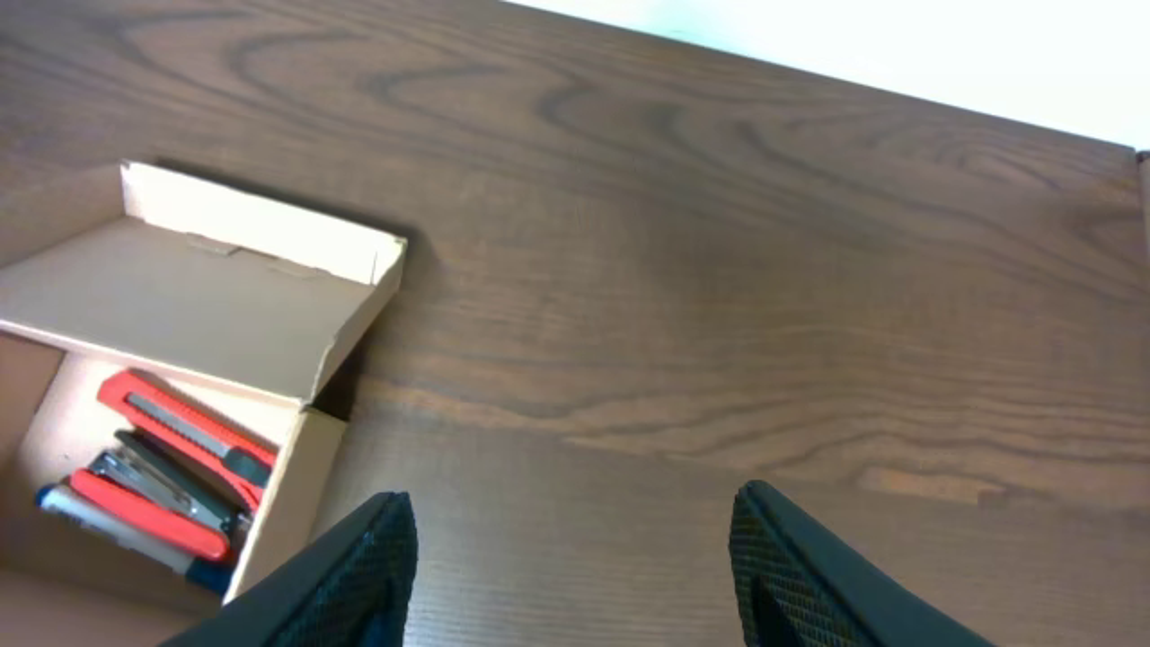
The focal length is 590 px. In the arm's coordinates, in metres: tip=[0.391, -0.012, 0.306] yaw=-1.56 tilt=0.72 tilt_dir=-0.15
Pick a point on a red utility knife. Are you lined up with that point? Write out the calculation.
Red utility knife: pixel (157, 412)
Going straight down, the gripper lands at: (505, 499)
Error right in the picture ≈ -0.225 m
Error up in the picture ≈ 0.050 m
Picture right, in the arm's axes = (cos(yaw), sin(yaw)) = (cos(-1.56), sin(-1.56)) = (0.011, -1.000)
Picture up, in the arm's axes = (-sin(yaw), cos(yaw)) = (1.000, 0.011)
Move = error right · picture right + error up · picture up = -0.225 · (0.011, -1.000) + 0.050 · (1.000, 0.011) = (0.048, 0.226) m
Goal = tip + move = (0.391, -0.012) + (0.048, 0.226) = (0.439, 0.214) m
Distance to move = √(0.048² + 0.226²) = 0.231 m
Lined up (within 0.02 m)? 0.231 ≥ 0.02, so no
